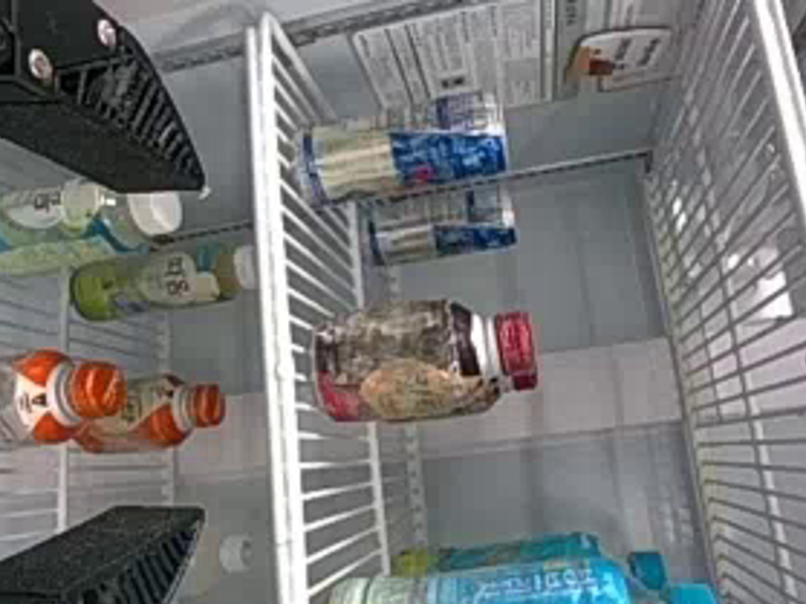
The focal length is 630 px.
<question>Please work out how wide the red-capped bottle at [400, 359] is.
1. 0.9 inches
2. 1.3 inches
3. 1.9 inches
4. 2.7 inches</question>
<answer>4</answer>
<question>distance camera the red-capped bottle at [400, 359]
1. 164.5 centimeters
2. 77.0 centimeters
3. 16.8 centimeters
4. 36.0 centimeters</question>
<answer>4</answer>
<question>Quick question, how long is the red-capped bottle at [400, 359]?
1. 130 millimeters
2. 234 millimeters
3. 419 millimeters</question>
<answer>1</answer>
